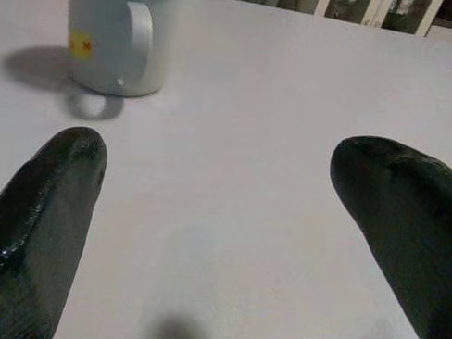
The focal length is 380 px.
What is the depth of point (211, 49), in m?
0.393
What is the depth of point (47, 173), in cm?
7.2
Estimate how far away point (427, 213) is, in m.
0.070
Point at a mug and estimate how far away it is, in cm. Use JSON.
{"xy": [123, 4], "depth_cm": 23.0}
